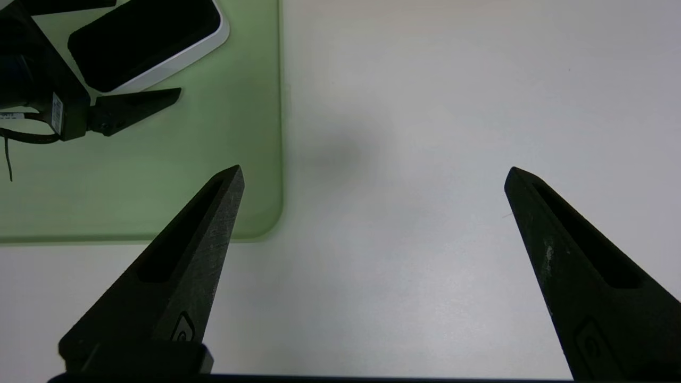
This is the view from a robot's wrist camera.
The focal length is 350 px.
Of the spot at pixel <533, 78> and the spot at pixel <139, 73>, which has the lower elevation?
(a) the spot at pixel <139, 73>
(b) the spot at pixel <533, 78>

(b)

